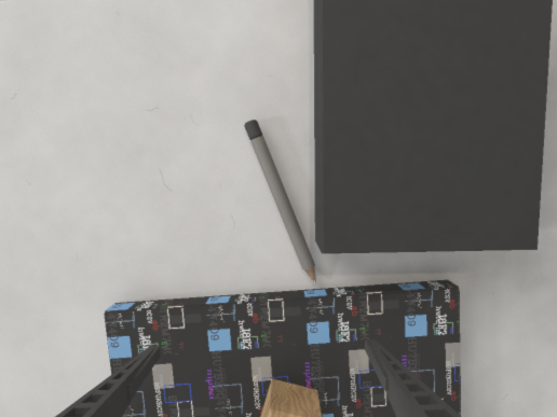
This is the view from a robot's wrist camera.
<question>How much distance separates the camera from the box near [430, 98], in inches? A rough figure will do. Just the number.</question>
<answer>6</answer>
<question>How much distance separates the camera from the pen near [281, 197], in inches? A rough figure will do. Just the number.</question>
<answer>7</answer>
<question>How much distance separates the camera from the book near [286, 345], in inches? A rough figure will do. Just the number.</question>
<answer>7</answer>
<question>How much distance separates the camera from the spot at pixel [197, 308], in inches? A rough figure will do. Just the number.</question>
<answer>7</answer>
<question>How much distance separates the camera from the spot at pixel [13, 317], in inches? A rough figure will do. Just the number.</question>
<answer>8</answer>
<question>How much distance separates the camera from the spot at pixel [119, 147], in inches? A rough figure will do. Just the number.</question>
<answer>7</answer>
